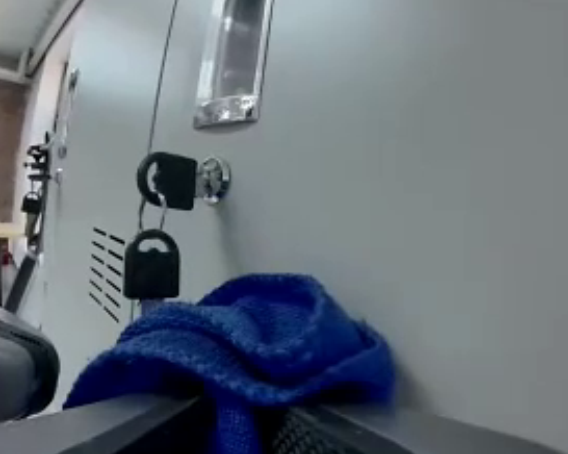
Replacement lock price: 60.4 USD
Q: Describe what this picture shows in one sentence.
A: A gripper holds a blue cloth close to a grey metal cabinet that has a key in its lock and a second key hanging from it.
Q: Does the spot at pixel [132, 84] lie farther from the camera than the spot at pixel [186, 136]? Answer yes or no.
A: Yes.
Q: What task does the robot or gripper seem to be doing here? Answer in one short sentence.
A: It seems to be wiping a metal cabinet with a cloth.
Q: Please tell me the depth of the blue cloth at pixel [238, 369] as seen from the camera. Answer in centimeters. A rough figure will do.
A: Around 9 cm.
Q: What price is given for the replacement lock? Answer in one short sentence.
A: The replacement lock is priced at 60.4 USD.
Q: Depth to the spot at pixel [98, 26], please. Answer in centimeters. A rough figure will do.
A: Around 27 cm.
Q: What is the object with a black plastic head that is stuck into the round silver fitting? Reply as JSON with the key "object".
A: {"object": "key"}
